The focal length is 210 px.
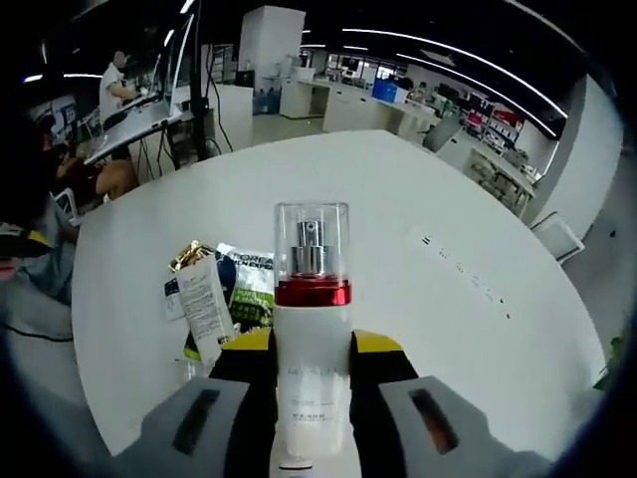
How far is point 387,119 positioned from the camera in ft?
7.086

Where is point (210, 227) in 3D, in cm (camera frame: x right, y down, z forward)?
(-16.8, -1.7, 30.2)

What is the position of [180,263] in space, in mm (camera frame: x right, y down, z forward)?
(-187, 34, 243)

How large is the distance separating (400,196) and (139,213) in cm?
55.6

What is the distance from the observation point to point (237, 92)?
147.3 cm

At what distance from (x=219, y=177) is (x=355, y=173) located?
0.313 meters

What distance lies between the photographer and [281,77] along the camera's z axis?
9.175ft

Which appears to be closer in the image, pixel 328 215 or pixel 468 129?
pixel 328 215

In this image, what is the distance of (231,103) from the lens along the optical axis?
150.5cm

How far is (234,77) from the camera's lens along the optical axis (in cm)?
308.1

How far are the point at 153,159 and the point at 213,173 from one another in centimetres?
140.2

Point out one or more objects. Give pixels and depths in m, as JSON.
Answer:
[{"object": "pump bottle", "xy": [312, 339], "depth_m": 0.090}]

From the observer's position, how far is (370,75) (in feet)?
13.436

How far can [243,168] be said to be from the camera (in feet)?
1.428

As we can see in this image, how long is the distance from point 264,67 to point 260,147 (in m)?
3.784

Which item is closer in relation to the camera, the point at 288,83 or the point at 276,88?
the point at 288,83

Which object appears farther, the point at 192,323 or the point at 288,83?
the point at 288,83

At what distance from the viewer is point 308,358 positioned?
88 mm
